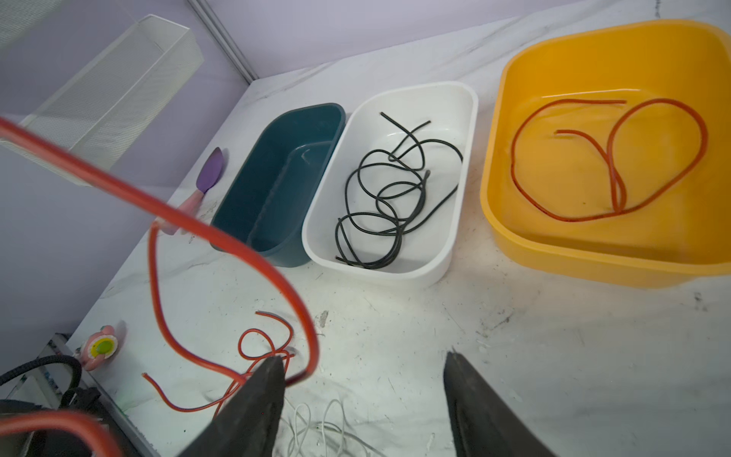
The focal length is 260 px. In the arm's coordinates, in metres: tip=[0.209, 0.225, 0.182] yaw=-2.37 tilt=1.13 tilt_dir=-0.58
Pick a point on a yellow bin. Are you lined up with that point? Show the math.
Yellow bin: pixel (658, 245)
Where the gripper would land, going straight down: (440, 394)
Error right in the image ~ 0.192 m
Error up in the image ~ 0.091 m
Image right, in the arm's axes = (cos(yaw), sin(yaw)) = (cos(-2.37), sin(-2.37)) = (-0.717, -0.697)
Image up, in the arm's axes = (-sin(yaw), cos(yaw)) = (0.697, -0.717)
Move = error right * image right + error up * image up = 0.192 * (-0.717, -0.697) + 0.091 * (0.697, -0.717) = (-0.074, -0.199) m
Goal = tip + move = (0.209, 0.225) + (-0.074, -0.199) = (0.135, 0.026) m
Length of the move = sqrt((-0.074)**2 + (-0.199)**2) = 0.212 m
Lined up (within 0.02 m)? 0.212 >= 0.02, so no
